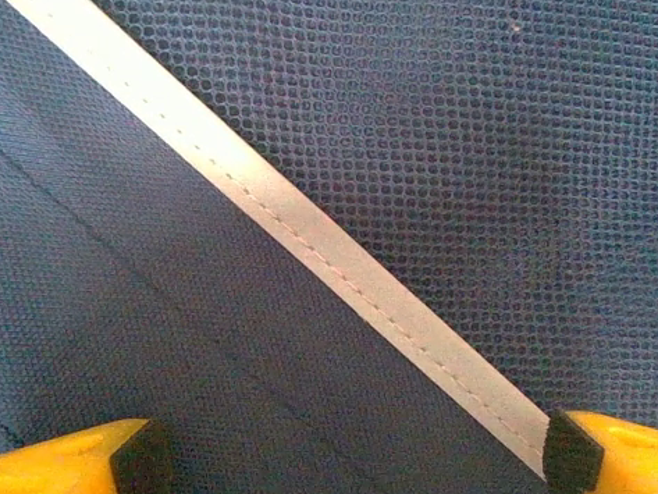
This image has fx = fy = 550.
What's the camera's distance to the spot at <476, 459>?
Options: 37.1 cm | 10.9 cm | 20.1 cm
10.9 cm
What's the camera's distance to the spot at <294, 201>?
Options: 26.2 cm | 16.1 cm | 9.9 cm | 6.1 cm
9.9 cm
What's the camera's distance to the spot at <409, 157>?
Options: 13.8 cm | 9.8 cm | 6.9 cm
9.8 cm
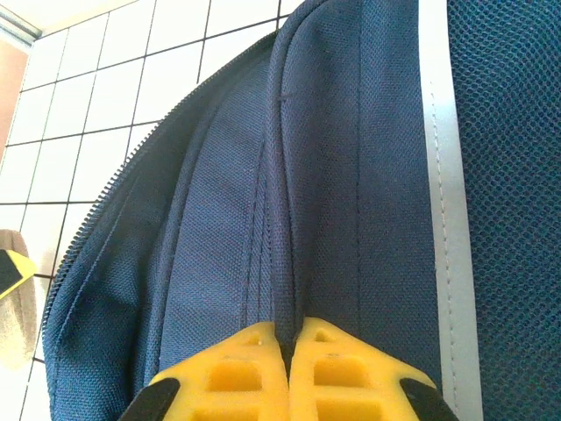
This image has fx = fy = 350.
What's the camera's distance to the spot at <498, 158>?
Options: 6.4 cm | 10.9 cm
10.9 cm
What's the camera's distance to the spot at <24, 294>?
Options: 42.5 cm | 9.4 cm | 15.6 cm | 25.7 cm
42.5 cm
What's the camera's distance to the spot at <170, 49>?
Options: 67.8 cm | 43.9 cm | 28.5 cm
43.9 cm
